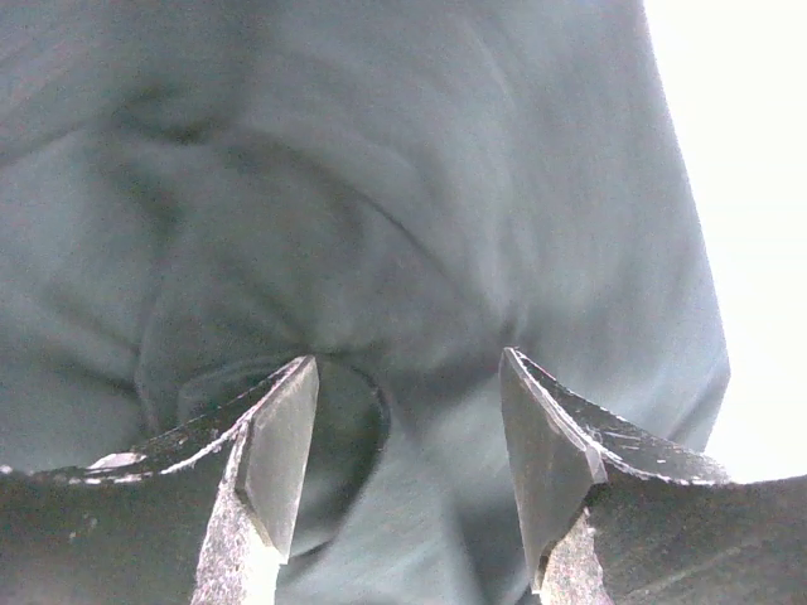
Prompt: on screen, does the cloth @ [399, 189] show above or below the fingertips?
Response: above

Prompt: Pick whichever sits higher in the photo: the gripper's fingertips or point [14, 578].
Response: the gripper's fingertips

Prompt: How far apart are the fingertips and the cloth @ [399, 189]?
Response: roughly 52 mm

